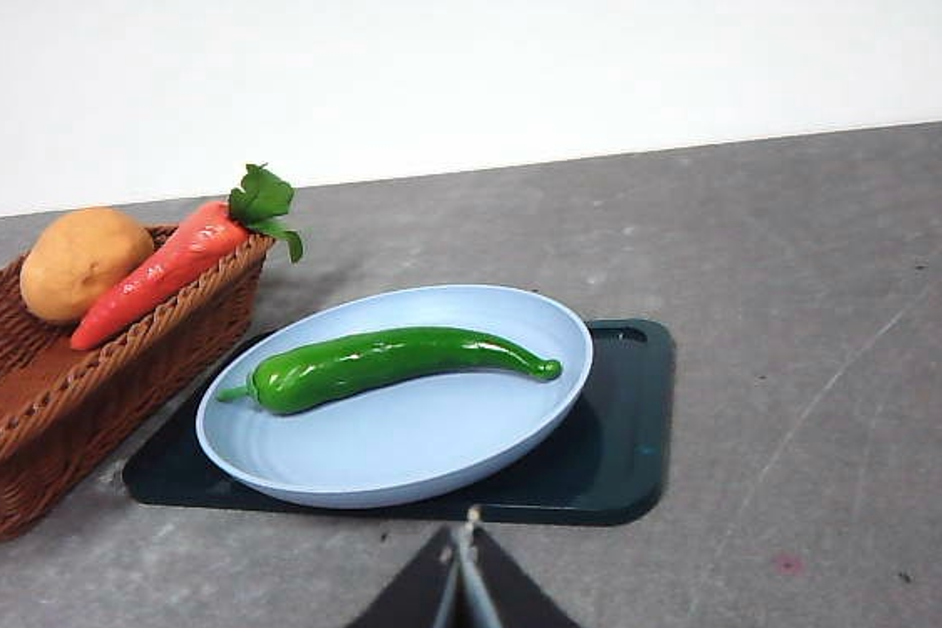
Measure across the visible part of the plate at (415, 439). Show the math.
Physical size ≈ 18.8 cm
Edge pixels: (201, 446), (591, 349)
Size in pixels = √((591 − 201)² + (446 − 349)²) = 402 px
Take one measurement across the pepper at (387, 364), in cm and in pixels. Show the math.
Physical size ≈ 14.3 cm
Edge pixels: (246, 383), (520, 348)
Size in pixels = √((520 − 246)² + (383 − 348)²) = 276 px
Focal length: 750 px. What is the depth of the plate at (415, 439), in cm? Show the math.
Depth = focal length × physical size ÷ size in pixels = 750 × 18.8 ÷ 402 = 35.1 cm
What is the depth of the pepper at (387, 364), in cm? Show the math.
Depth = focal length × physical size ÷ size in pixels = 750 × 14.3 ÷ 276 = 38.9 cm
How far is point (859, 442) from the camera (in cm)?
31.7
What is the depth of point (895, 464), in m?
0.303
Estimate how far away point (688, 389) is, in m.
0.372
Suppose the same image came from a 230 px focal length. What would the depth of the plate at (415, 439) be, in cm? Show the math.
Depth = focal length × physical size ÷ size in pixels = 230 × 18.8 ÷ 402 = 10.8 cm
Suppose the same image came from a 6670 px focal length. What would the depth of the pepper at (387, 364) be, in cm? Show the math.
Depth = focal length × physical size ÷ size in pixels = 6670 × 14.3 ÷ 276 = 345.6 cm
